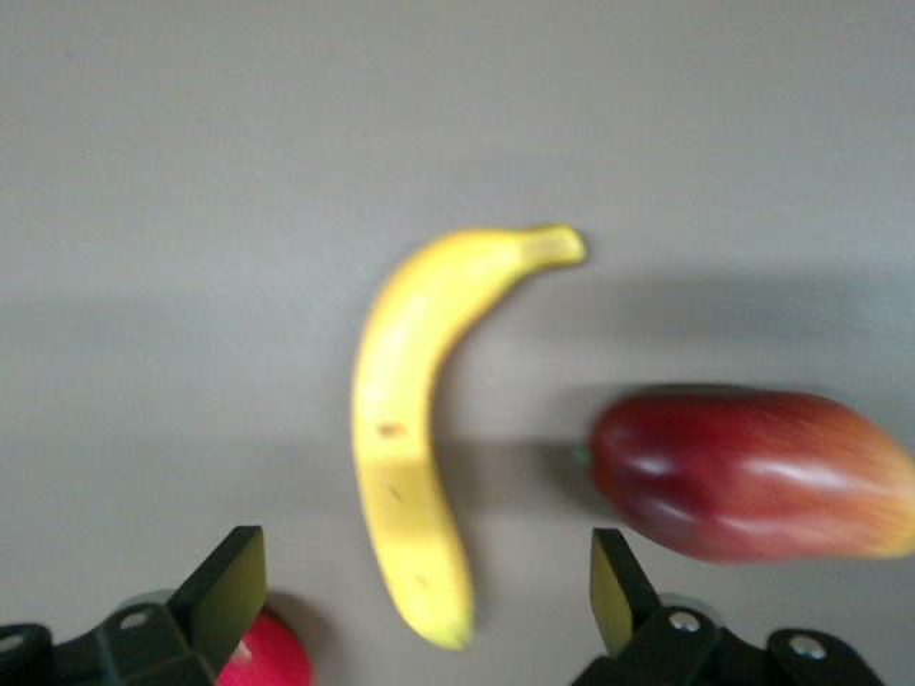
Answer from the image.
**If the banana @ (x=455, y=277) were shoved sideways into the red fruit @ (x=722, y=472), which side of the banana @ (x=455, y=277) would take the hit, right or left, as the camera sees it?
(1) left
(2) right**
(2) right

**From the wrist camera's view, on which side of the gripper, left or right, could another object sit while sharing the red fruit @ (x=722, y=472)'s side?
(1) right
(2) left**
(1) right

